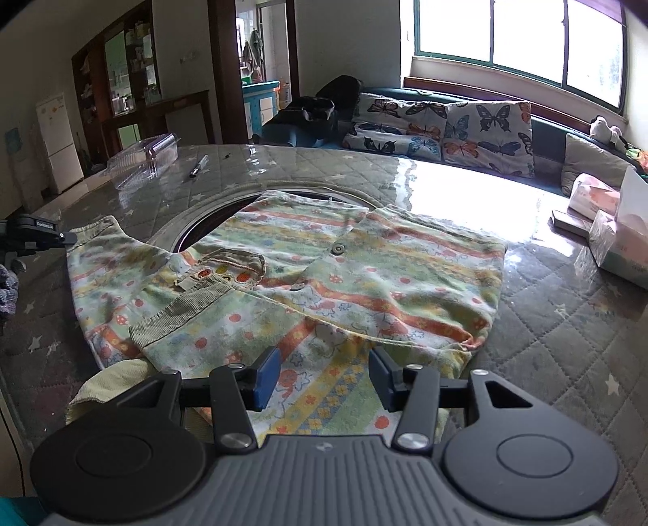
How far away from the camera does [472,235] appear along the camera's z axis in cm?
31.9

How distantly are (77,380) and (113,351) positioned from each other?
0.172ft

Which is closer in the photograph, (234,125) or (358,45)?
(358,45)

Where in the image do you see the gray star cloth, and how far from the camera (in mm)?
(567,323), 214 mm

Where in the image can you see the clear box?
[141, 158]

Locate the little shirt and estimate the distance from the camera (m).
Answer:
[283, 291], 0.258 m

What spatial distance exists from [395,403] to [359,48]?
7.429 feet

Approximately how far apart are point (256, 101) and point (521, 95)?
2785 mm

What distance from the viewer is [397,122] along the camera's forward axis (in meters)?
1.637

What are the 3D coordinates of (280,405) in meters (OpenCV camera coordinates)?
(-0.028, 0.079, 0.178)

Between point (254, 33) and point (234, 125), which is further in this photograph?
point (254, 33)

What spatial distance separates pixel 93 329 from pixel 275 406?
0.192 metres

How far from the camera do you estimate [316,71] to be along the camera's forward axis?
184.8 centimetres

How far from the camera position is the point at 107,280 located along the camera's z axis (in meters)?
0.285

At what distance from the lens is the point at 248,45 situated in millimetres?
3002

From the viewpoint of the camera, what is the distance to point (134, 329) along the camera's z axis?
21.7 centimetres

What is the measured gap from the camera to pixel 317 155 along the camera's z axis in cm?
57.5

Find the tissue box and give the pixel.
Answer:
(619,242)

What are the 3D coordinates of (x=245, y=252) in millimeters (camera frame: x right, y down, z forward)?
(-83, -30, 307)

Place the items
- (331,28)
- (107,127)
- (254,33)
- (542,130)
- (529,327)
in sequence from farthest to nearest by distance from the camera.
(254,33)
(107,127)
(331,28)
(542,130)
(529,327)

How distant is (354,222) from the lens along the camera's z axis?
0.351 meters
